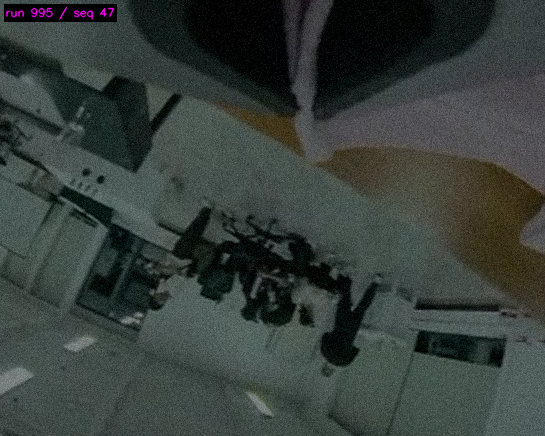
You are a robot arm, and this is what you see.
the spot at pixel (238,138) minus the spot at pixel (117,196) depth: -0.83 m
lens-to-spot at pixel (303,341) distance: 5.55 m
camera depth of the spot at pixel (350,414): 4.63 m
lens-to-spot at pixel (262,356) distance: 5.39 m
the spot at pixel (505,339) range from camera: 2.77 m
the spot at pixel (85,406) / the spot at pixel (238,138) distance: 3.34 m
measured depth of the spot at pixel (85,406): 2.61 m
